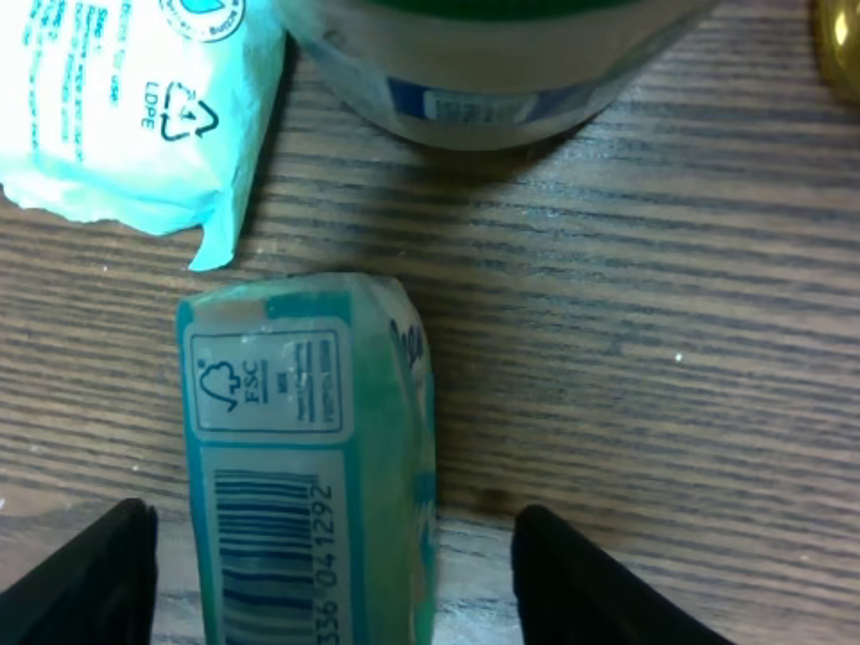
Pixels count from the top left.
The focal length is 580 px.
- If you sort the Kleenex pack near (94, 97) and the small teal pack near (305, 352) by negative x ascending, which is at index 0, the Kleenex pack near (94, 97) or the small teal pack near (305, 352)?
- The small teal pack
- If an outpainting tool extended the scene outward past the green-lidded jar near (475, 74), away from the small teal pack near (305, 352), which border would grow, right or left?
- Right
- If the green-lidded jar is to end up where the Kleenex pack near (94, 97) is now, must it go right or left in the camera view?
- Left
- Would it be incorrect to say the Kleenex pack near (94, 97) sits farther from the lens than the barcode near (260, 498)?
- No
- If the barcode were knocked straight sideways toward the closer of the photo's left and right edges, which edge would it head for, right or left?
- Left
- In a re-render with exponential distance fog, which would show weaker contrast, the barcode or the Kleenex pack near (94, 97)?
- The Kleenex pack
